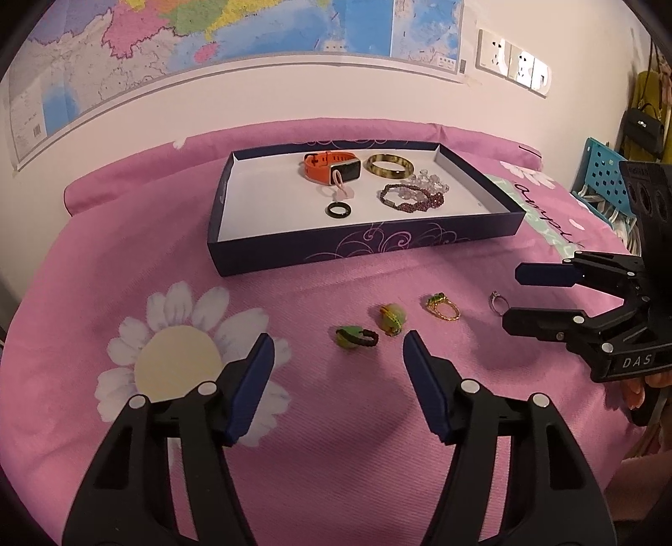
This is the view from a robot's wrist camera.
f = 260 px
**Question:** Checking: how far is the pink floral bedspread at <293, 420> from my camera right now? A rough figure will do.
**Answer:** It's 11cm away.

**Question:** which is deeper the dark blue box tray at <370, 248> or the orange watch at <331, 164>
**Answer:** The orange watch is the more distant one.

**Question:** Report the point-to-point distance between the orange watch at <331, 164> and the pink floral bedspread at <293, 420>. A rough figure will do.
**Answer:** Looks like 24cm.

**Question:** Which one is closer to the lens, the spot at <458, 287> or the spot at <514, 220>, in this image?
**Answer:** The nearer one is the spot at <458, 287>.

